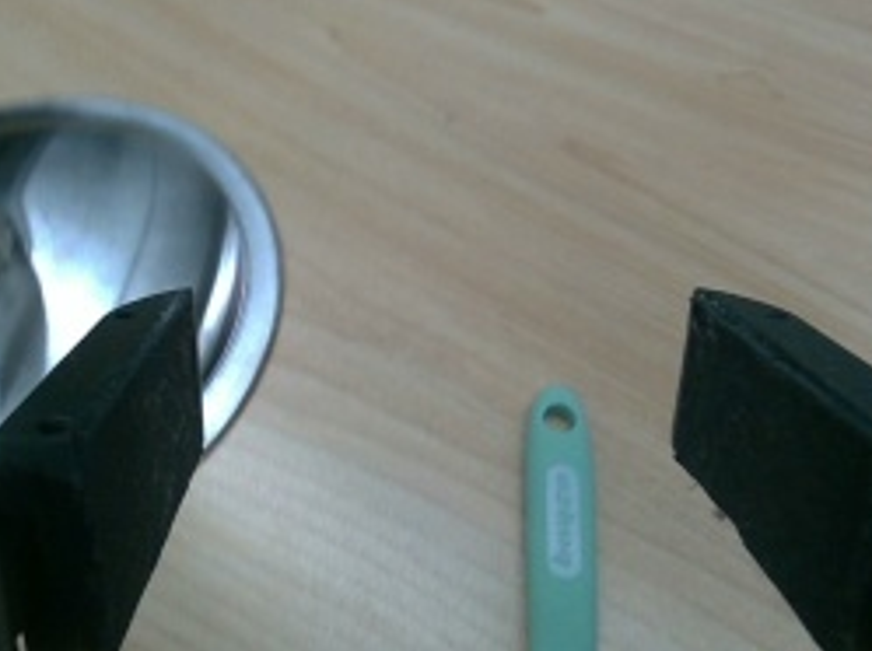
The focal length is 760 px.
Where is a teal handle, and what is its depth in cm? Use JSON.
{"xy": [562, 456], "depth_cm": 17.4}
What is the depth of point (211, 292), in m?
0.203
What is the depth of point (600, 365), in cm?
19.2
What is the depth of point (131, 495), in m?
0.078
